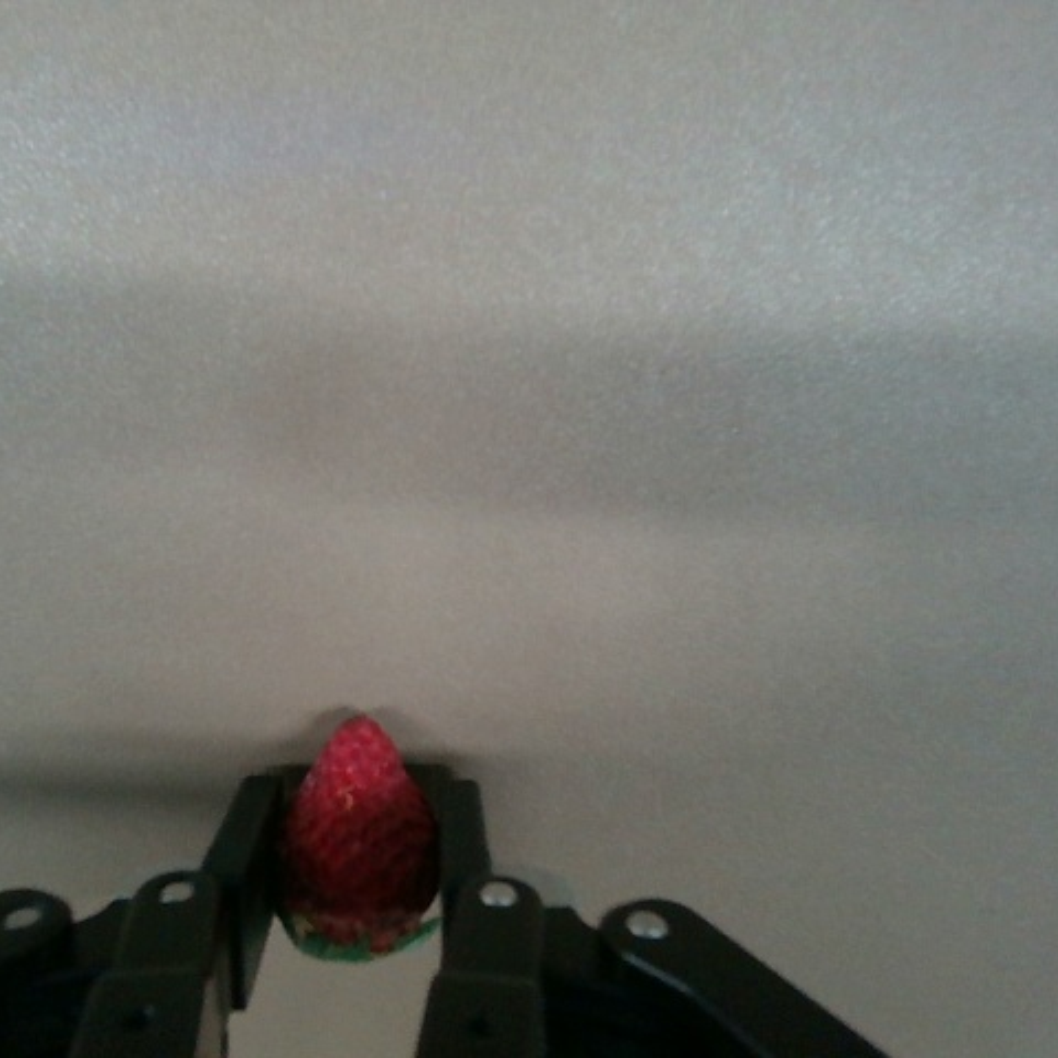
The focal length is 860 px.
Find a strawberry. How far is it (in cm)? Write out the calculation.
Location: (358, 838)
Endpoints: (358, 717), (358, 957)
Span in the image = 957 - 717 = 240 px
Real span ≈ 3.9 cm
Depth = focal length * real span / span in the image = 860 * 3.9 / 240 = 14.0 cm
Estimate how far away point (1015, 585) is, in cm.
14.9
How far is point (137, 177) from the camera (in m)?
0.128
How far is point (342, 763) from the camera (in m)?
0.144
